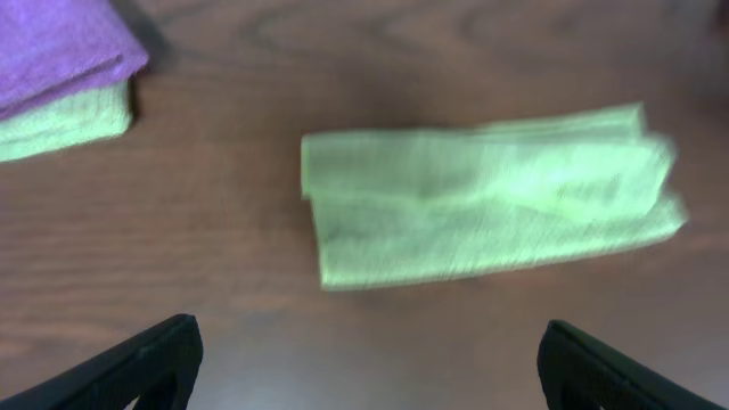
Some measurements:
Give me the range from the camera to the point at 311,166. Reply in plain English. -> The point at 311,166 appears at a camera distance of 300 mm.
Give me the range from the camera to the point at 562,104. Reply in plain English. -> The point at 562,104 appears at a camera distance of 345 mm.
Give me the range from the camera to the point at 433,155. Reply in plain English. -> The point at 433,155 appears at a camera distance of 313 mm.
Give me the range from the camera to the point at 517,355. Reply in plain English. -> The point at 517,355 appears at a camera distance of 280 mm.
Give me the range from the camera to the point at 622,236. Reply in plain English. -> The point at 622,236 appears at a camera distance of 312 mm.
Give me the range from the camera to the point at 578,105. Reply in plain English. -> The point at 578,105 appears at a camera distance of 346 mm.
